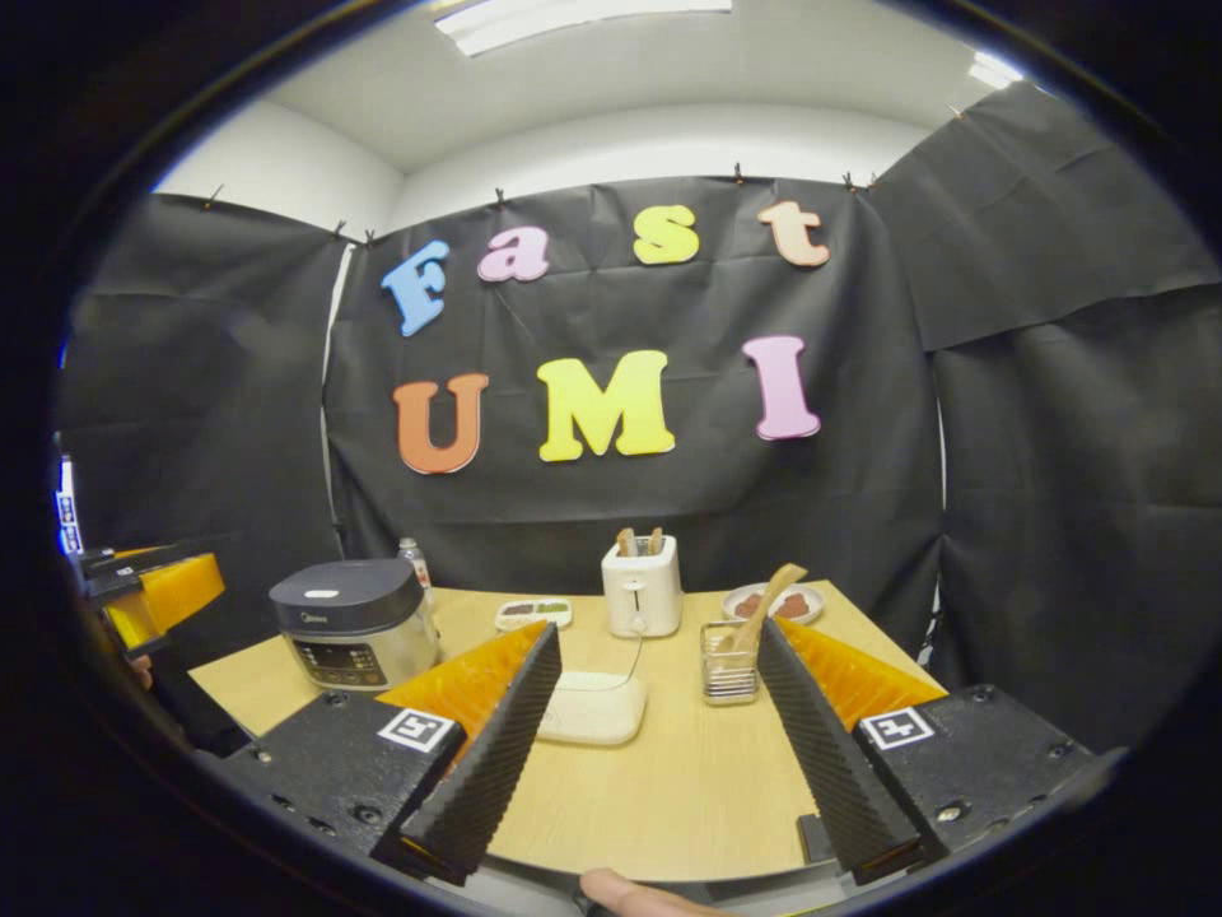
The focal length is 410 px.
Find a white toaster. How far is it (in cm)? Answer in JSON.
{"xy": [642, 586], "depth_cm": 66.2}
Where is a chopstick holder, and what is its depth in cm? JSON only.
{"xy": [731, 665], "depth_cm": 44.4}
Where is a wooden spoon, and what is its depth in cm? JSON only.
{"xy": [783, 581], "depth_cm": 47.6}
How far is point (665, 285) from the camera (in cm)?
103.3
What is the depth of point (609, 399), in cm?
104.0
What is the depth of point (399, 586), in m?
0.480
